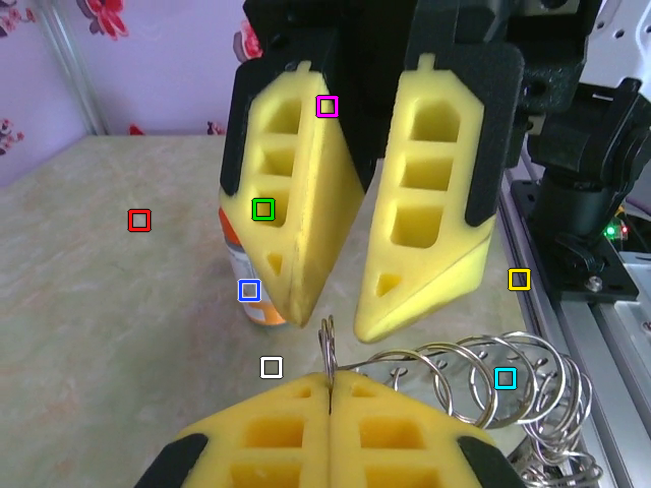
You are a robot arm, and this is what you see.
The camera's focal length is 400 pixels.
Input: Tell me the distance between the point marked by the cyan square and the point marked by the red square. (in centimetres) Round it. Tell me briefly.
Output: About 44 cm.
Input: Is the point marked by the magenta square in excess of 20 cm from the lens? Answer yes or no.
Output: No
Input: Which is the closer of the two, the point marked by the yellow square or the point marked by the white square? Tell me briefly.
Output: Should be the point marked by the white square.
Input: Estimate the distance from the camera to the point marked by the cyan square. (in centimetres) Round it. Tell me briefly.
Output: Depth: 28 cm.
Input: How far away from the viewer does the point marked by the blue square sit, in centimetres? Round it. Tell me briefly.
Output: 32 cm.
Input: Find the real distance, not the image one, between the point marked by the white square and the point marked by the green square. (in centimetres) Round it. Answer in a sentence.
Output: It comes to 23 cm.
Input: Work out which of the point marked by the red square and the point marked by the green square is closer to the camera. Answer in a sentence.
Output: The point marked by the green square is the nearer one.
